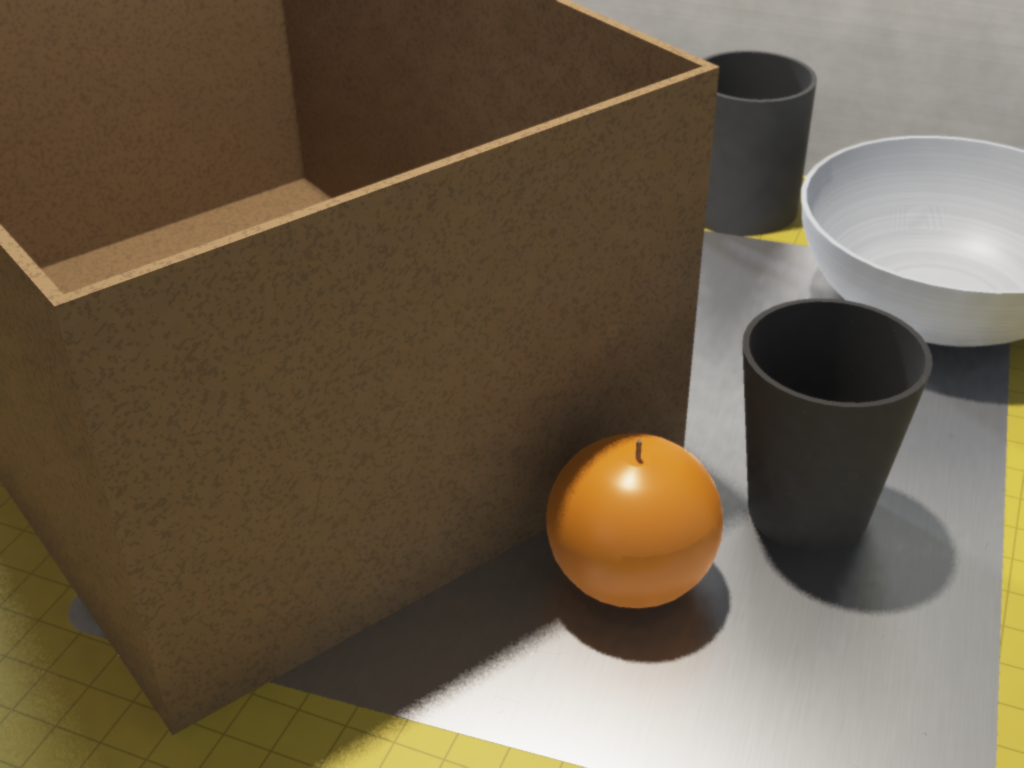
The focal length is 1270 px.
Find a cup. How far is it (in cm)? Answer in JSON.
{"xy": [819, 442], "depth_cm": 57.2}
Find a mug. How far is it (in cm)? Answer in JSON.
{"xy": [758, 141], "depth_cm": 82.4}
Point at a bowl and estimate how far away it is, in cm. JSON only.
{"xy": [924, 233], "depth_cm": 83.7}
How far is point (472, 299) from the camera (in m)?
0.528
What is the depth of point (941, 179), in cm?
83.6
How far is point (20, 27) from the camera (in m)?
0.754
